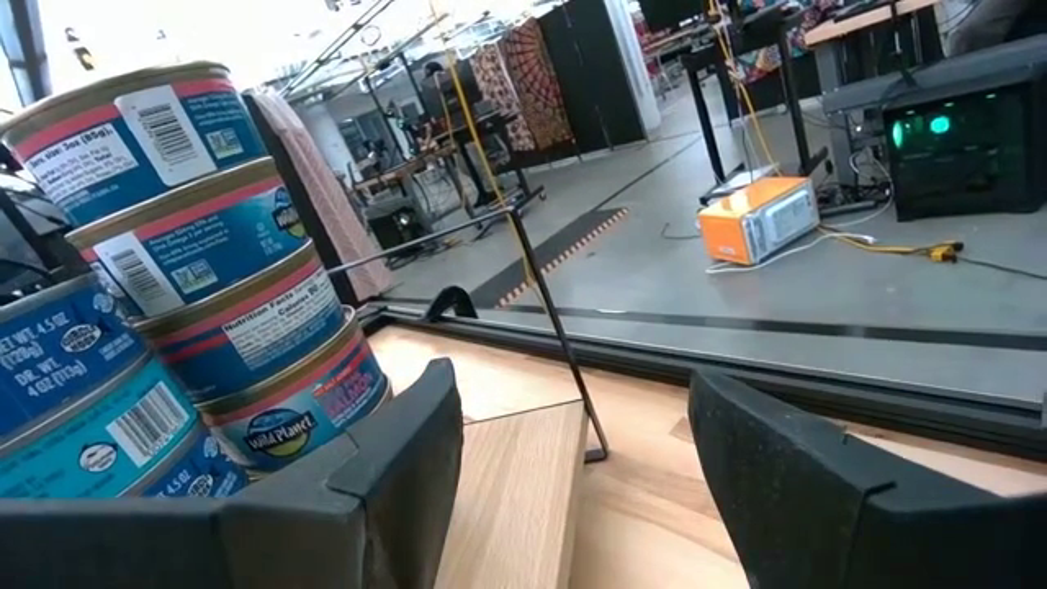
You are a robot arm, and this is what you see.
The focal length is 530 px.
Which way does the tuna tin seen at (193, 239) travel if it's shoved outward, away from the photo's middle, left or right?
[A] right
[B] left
[B]
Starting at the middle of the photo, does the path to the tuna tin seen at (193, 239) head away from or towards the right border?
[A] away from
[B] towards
[A]
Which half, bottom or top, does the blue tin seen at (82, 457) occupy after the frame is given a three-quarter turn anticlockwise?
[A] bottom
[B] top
[B]
